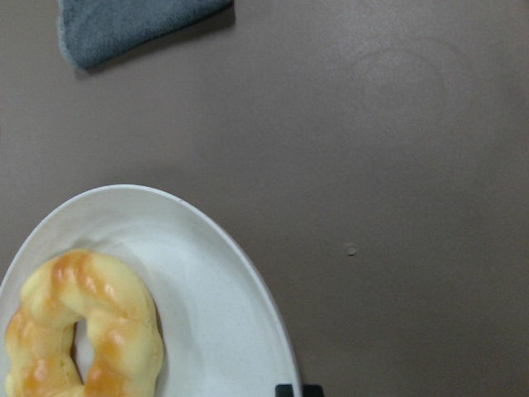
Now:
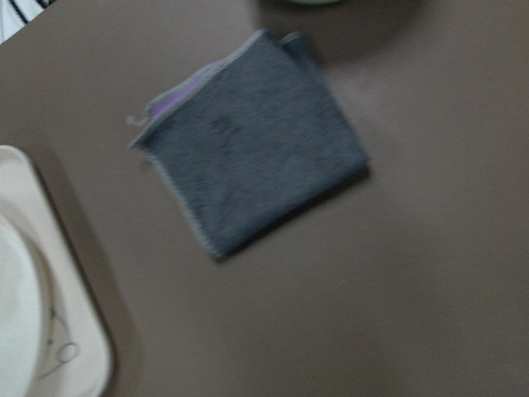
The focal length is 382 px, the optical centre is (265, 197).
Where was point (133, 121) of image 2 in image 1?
out of view
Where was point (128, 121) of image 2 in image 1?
out of view
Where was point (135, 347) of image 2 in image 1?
out of view
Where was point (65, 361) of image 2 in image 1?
out of view
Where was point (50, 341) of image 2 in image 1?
out of view
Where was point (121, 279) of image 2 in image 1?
out of view
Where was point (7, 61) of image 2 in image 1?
out of view
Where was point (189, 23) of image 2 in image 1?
out of view
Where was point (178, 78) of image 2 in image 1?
out of view
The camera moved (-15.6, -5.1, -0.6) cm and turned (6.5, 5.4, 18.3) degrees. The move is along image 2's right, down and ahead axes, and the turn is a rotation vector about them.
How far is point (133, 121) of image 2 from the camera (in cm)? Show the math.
Match in image 1: out of view, so can't triangulate
Estimated depth ≈ 30.2 cm
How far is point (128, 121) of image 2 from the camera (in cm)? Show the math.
Match in image 1: out of view, so can't triangulate
Estimated depth ≈ 30.3 cm
